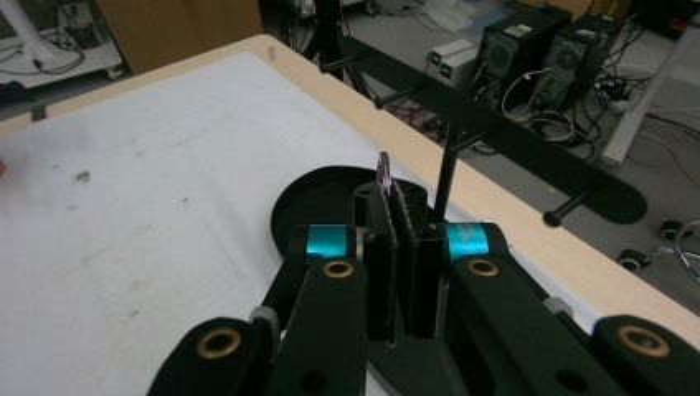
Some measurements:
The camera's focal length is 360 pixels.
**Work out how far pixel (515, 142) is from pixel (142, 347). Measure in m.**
~0.347m

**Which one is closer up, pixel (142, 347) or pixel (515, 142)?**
Pixel (515, 142)

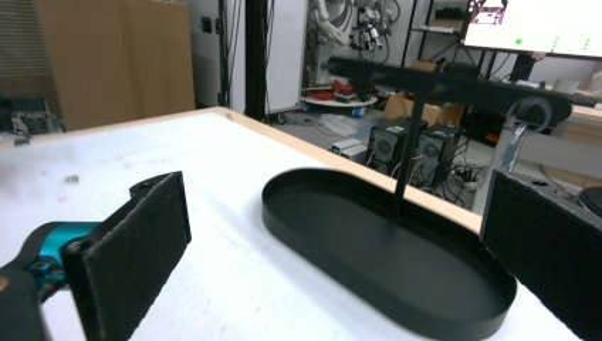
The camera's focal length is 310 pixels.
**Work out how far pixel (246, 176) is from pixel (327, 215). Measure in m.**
~0.149m

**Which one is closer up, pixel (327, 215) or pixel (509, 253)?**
Pixel (509, 253)

